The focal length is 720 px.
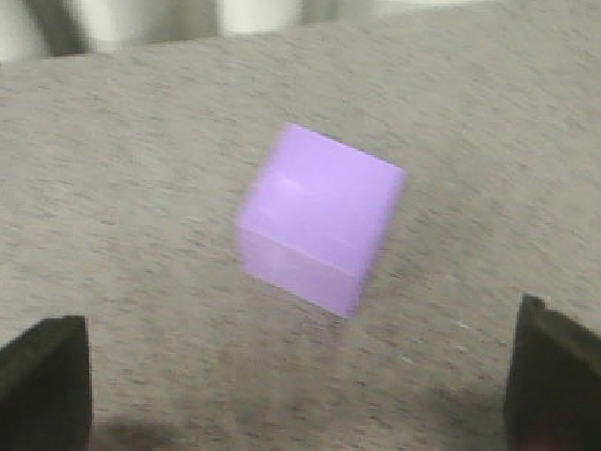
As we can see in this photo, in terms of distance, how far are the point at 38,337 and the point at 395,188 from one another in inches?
9.64

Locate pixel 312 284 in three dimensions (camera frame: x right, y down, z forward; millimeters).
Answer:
(6, 28, 341)

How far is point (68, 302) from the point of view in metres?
0.362

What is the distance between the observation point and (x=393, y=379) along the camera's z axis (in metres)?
0.352

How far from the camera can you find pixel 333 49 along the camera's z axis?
1.422 ft

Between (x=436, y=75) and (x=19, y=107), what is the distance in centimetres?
24.4

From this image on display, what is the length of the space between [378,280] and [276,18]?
0.586 feet

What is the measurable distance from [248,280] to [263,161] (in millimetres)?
70

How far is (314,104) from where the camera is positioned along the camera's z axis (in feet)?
1.367

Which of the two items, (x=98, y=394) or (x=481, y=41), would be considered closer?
(x=98, y=394)

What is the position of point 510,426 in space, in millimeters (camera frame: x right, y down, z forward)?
(31, 30, 110)

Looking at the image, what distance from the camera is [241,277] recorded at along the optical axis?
0.371 metres

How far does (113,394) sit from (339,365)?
10.8 centimetres

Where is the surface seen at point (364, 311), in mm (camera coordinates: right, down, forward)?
(32, 43, 366)

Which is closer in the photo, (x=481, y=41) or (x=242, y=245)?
(x=242, y=245)

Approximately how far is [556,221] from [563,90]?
0.089 meters

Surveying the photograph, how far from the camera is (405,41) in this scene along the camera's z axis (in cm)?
43.8

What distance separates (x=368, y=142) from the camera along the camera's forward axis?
1.337 feet

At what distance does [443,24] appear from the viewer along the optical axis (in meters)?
0.445

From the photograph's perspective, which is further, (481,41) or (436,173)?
(481,41)

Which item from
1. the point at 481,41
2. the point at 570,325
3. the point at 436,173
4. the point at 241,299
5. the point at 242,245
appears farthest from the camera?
the point at 481,41

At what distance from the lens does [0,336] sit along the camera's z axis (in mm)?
354

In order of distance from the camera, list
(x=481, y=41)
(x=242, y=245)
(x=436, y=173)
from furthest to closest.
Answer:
(x=481, y=41) > (x=436, y=173) > (x=242, y=245)
